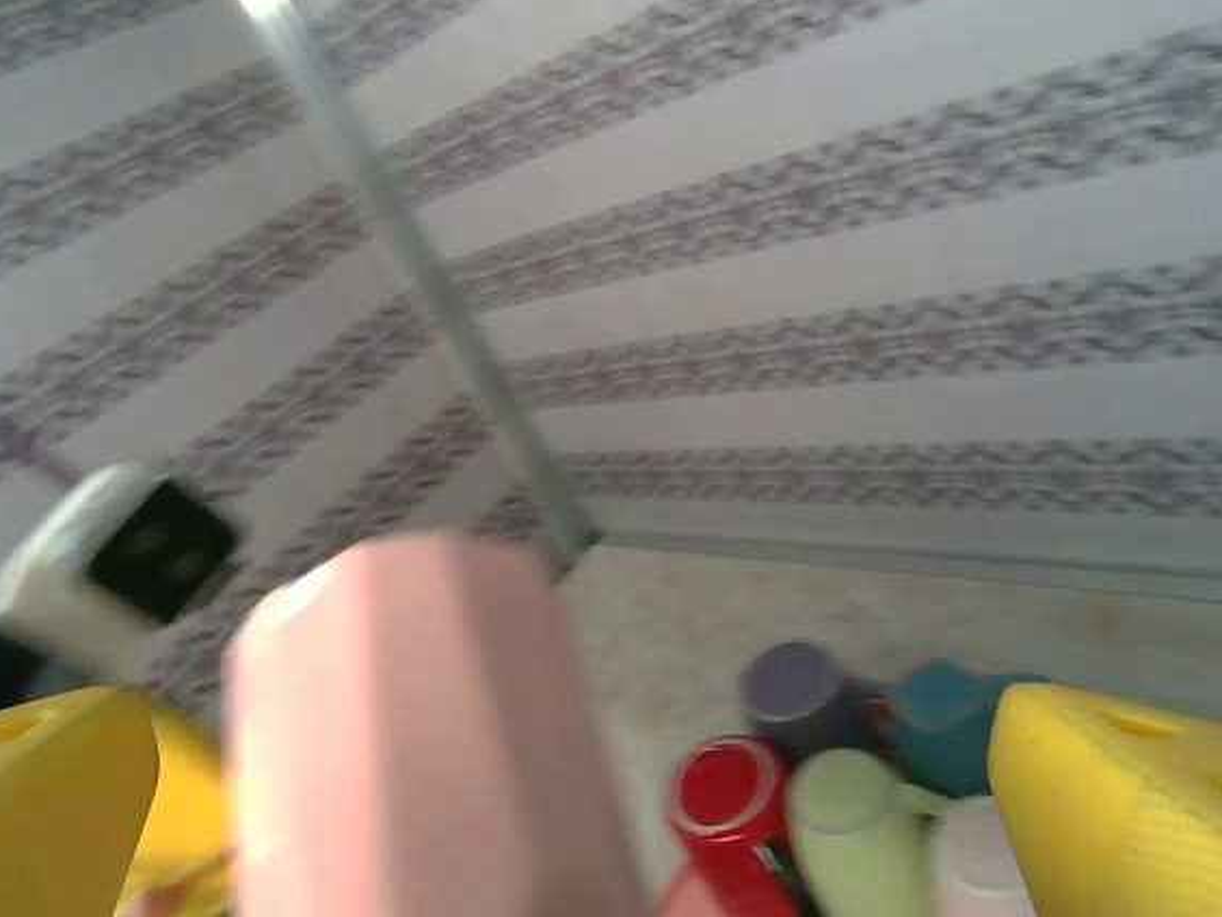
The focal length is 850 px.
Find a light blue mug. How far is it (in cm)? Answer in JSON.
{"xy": [944, 706], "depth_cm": 48.5}
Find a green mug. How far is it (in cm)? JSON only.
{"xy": [857, 825], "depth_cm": 45.0}
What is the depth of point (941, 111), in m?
0.545
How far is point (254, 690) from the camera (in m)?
0.186
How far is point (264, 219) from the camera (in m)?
0.837
